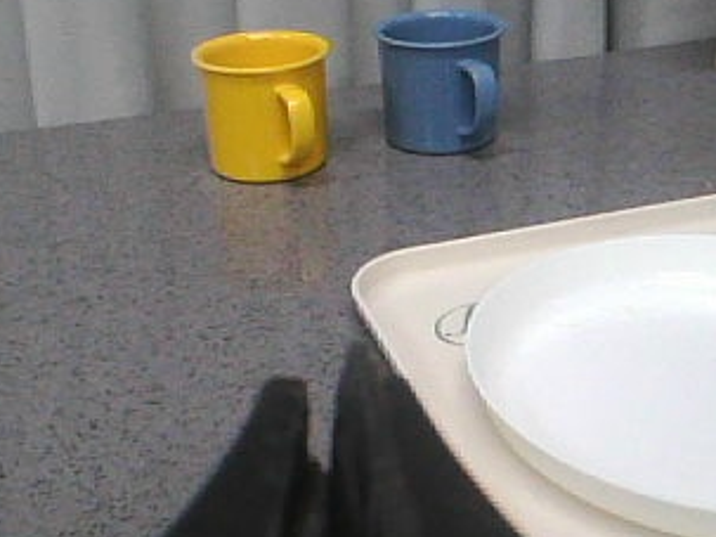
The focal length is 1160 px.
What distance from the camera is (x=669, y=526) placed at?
35.3 cm

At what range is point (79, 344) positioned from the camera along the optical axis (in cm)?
48.5

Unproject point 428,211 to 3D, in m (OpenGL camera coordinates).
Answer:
(0.036, 0.029, -0.594)

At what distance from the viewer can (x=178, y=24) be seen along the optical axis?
0.757 metres

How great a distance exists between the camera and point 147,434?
42.4 cm

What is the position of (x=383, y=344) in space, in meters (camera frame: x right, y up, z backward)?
(0.010, -0.029, -0.456)

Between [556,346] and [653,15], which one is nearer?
[556,346]

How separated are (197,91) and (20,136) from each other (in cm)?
12.0

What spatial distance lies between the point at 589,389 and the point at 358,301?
0.105m

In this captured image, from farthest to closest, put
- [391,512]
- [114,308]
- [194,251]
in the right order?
[194,251] → [114,308] → [391,512]

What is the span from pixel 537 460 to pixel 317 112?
0.986ft

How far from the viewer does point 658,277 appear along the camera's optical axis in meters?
0.494

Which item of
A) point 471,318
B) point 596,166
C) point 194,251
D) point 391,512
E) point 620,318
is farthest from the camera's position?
point 596,166

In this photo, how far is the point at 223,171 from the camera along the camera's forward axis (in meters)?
0.649

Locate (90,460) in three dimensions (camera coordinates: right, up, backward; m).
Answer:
(-0.094, -0.067, -0.411)

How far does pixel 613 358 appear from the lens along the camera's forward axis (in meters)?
0.449

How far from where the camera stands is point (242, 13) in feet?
2.466

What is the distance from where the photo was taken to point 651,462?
0.388 meters

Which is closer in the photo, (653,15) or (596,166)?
(596,166)

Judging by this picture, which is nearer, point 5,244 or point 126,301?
point 126,301

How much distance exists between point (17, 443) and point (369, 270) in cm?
16.6

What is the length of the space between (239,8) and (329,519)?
67.4 centimetres

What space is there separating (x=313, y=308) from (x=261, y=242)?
0.253ft
